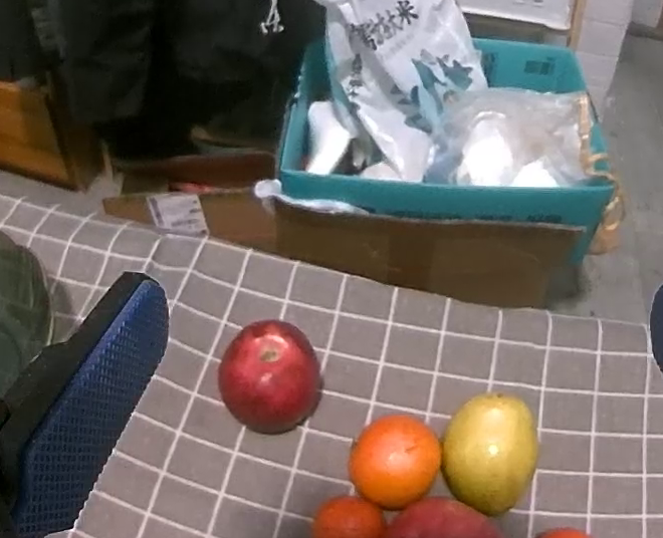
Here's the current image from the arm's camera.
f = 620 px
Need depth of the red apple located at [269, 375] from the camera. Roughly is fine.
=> 39 centimeters
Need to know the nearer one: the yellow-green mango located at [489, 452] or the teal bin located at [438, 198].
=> the yellow-green mango
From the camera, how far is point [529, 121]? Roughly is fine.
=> 60 centimeters
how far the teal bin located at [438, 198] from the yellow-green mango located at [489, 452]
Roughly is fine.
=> 31 centimeters
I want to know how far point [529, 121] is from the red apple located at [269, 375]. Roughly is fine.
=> 39 centimeters
